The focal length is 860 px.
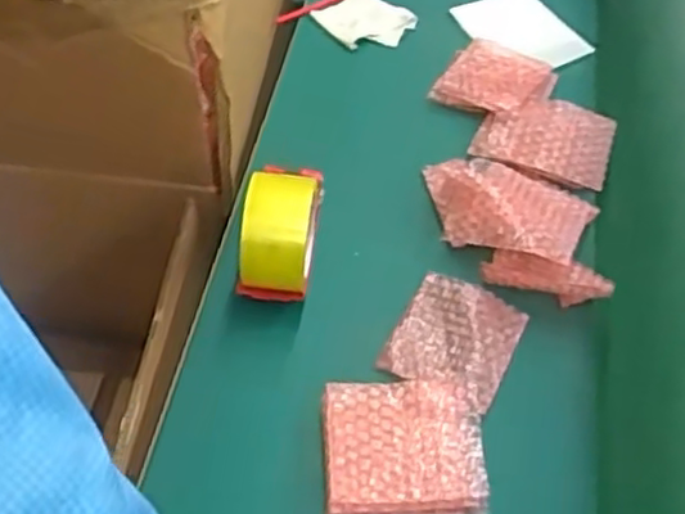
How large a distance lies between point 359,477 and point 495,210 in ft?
0.95

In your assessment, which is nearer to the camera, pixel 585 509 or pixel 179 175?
pixel 585 509

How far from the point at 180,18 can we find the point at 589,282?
1.375ft

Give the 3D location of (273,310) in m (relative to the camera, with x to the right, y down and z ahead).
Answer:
(-0.063, 0.048, 0.780)

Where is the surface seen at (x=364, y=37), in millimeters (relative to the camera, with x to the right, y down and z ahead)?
(26, -262, 1030)

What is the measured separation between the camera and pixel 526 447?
702mm

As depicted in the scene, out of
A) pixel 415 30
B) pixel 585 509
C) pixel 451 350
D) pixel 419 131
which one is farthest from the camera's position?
pixel 415 30

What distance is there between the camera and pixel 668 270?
2.774 feet

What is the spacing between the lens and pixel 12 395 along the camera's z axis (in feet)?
1.26

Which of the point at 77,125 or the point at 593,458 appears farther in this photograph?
the point at 77,125

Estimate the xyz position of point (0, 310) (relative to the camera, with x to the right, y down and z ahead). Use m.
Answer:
(-0.154, 0.024, 0.389)

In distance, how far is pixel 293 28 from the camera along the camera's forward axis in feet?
3.48

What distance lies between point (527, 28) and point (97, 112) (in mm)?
518

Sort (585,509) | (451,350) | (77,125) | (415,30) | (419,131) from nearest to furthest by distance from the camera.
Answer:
(585,509) → (451,350) → (77,125) → (419,131) → (415,30)

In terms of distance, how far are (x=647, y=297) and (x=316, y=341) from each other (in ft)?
1.03

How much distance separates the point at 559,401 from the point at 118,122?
484 mm

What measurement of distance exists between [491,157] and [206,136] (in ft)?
0.94

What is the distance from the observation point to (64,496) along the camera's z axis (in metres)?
0.39

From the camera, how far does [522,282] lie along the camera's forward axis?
763 mm

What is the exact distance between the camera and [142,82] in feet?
2.57

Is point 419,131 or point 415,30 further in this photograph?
point 415,30

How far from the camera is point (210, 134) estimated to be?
0.83m

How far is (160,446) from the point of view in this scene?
2.442 ft
